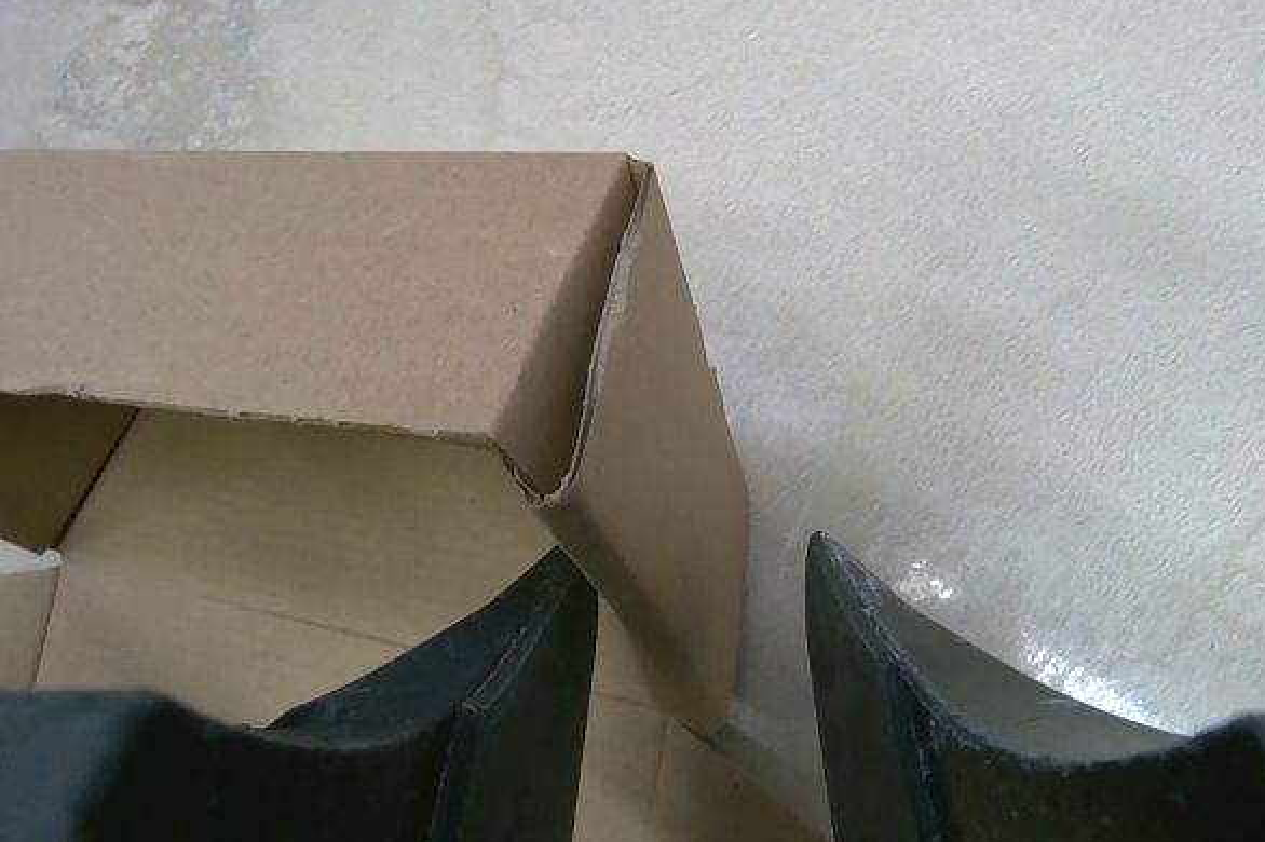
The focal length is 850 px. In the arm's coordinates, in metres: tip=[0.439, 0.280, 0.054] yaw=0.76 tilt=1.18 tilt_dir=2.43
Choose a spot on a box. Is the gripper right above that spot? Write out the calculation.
Box: pixel (318, 387)
Spot straight below the gripper: (700, 555)
Gap right in the image: about -0.024 m
Gap up in the image: about 0.008 m
Image right, in the arm's axes = (cos(yaw), sin(yaw)) = (cos(0.76), sin(0.76)) = (0.725, 0.689)
Image up, in the arm's axes = (-sin(yaw), cos(yaw)) = (-0.689, 0.725)
Move = gap right * image right + gap up * image up = -0.024 * (0.725, 0.689) + 0.008 * (-0.689, 0.725) = (-0.023, -0.011) m
New position = tip + move = (0.439, 0.280) + (-0.023, -0.011) = (0.416, 0.269) m
Length of the move = sqrt((-0.023)^2 + (-0.011)^2) = 0.025 m
Lined up (within 0.02 m)? 0.025 >= 0.02, so no
